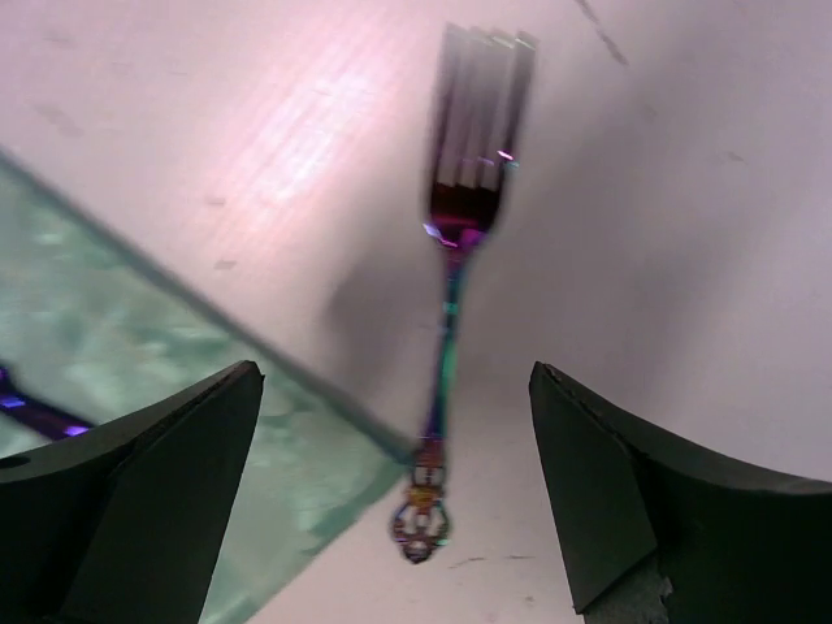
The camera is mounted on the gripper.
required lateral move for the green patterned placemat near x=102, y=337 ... Left.
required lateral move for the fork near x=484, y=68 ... Right.
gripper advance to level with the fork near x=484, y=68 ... 78 mm.
